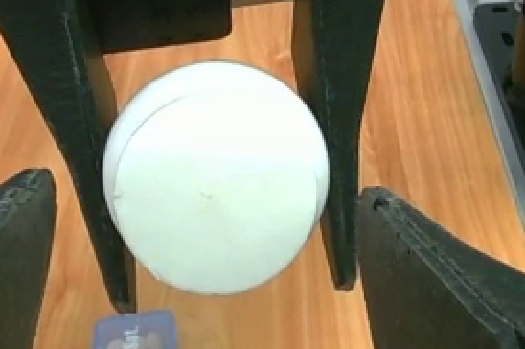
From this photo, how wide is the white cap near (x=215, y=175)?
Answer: Around 4.5 cm.
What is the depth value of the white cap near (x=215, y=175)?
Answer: Around 13.9 cm.
